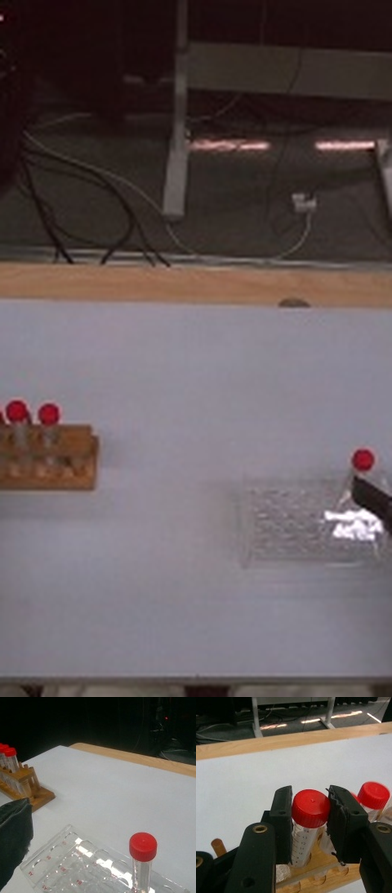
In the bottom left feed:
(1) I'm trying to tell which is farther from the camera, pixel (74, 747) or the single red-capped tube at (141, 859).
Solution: My answer is pixel (74, 747).
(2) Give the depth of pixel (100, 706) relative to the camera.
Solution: 165.3cm, roughly.
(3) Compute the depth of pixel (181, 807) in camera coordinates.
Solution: Close to 34.0cm.
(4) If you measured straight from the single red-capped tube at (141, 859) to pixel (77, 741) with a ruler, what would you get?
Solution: It's about 161.3cm.
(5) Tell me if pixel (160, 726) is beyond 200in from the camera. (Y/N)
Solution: N
